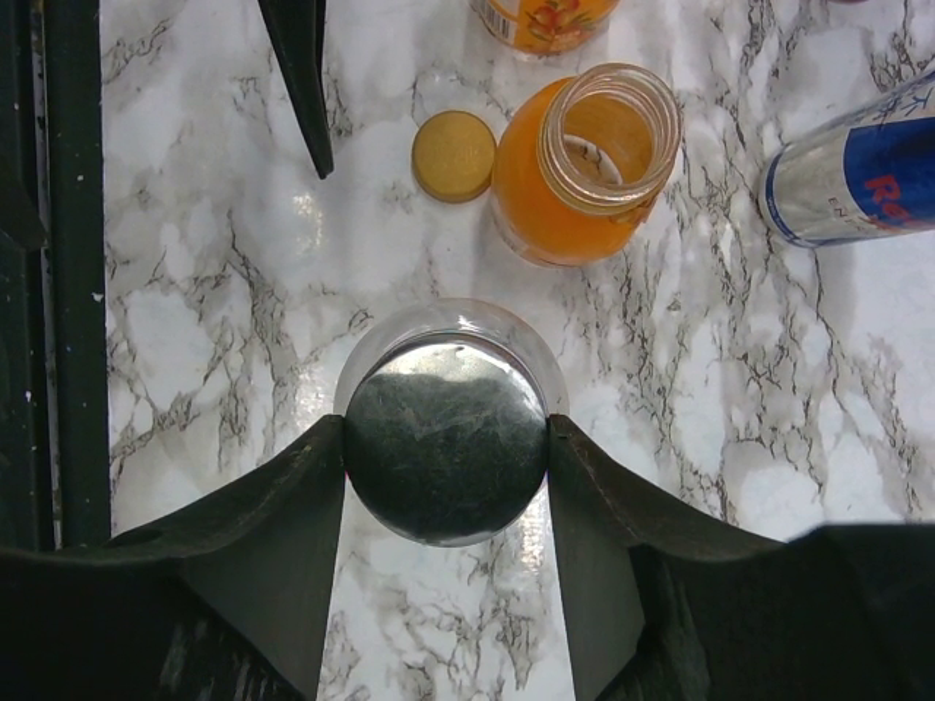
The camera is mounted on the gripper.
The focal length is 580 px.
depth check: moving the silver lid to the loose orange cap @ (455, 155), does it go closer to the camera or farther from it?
Farther.
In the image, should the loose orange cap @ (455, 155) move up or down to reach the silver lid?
Down.
